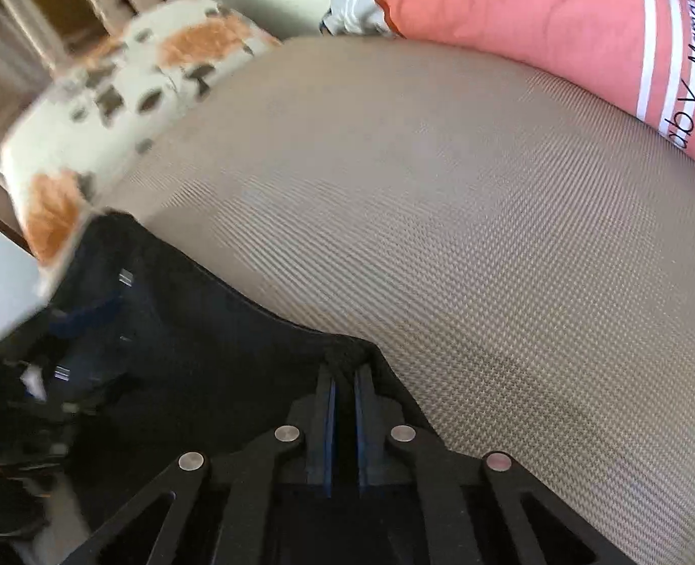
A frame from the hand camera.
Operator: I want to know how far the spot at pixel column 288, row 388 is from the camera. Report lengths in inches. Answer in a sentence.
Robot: The spot at pixel column 288, row 388 lies at roughly 5.2 inches from the camera.
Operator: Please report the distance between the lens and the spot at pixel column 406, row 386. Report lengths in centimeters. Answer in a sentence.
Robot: The z-distance from the camera to the spot at pixel column 406, row 386 is 13.2 centimeters.
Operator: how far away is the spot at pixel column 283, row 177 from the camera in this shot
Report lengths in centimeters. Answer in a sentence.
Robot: The depth of the spot at pixel column 283, row 177 is 22.3 centimeters.
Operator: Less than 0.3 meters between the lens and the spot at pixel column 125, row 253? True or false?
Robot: True.
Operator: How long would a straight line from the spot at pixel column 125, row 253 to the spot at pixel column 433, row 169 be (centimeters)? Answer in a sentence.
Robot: The estimated distance from the spot at pixel column 433, row 169 to the spot at pixel column 125, row 253 is 23.4 centimeters.
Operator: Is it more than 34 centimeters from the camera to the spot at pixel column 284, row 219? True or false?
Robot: False.
